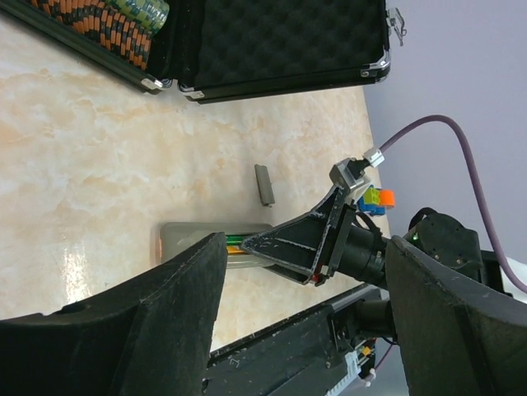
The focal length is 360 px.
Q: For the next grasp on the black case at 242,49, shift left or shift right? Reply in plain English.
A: left
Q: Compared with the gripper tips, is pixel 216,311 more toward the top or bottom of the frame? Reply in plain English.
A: Pixel 216,311 is nearer the bottom of the frame than the gripper tips.
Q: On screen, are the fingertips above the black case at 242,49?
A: no
